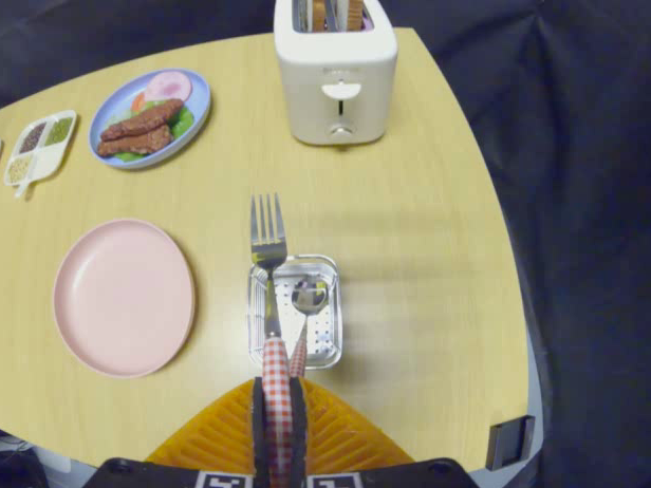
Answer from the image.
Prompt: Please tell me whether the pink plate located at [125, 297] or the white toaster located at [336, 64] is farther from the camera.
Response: the pink plate

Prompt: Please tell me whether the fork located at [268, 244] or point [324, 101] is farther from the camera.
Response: point [324, 101]

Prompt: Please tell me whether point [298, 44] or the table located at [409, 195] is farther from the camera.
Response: the table located at [409, 195]

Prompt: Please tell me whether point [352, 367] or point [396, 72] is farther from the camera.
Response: point [396, 72]

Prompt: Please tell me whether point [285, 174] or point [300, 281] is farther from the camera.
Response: point [285, 174]

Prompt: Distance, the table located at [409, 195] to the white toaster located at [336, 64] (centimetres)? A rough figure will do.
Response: 20 cm

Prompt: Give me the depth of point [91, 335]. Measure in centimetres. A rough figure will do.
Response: 33 cm

